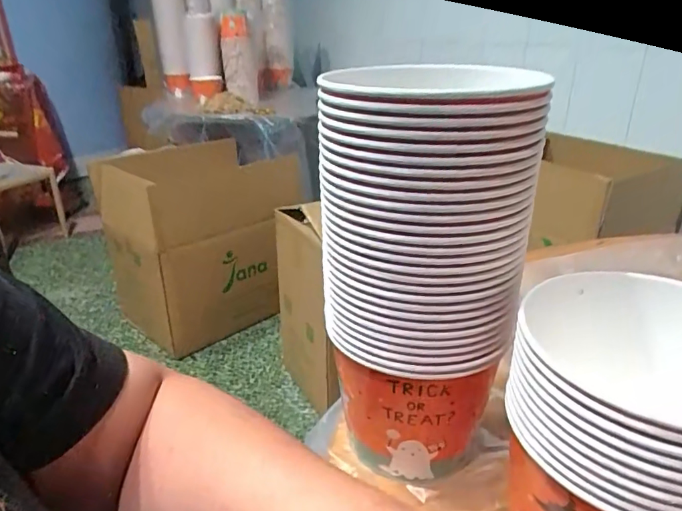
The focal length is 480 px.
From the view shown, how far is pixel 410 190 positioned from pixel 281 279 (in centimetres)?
131.4

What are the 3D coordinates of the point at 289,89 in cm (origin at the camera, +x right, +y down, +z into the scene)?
(-27.2, -87.3, 253.3)

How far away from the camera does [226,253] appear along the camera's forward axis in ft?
5.977

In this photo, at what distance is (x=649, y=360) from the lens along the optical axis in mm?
368

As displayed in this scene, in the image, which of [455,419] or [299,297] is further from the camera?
[299,297]

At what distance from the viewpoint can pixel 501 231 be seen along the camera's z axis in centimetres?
32.4

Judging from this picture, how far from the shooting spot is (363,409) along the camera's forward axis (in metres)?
0.423

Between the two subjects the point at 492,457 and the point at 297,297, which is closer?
the point at 492,457

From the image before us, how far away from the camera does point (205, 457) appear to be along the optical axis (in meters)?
0.281

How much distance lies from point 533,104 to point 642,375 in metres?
0.230

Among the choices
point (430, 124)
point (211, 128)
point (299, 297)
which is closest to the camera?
point (430, 124)

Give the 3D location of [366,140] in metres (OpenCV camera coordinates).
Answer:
(0.016, -0.071, 0.298)

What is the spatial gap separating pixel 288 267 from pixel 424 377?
3.847 feet

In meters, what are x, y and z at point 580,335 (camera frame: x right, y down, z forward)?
(0.190, 0.063, 0.382)

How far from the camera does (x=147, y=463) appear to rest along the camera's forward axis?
11.49 inches

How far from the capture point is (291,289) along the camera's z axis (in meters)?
1.562

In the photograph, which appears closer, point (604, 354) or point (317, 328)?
point (604, 354)

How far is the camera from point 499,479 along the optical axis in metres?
0.433

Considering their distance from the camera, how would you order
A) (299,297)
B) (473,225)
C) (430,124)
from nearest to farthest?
(430,124) < (473,225) < (299,297)

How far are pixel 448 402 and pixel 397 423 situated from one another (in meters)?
0.048

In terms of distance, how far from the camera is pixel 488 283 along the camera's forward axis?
13.51 inches

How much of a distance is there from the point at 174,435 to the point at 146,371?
5.3 cm

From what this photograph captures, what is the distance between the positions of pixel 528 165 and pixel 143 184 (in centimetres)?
143.8
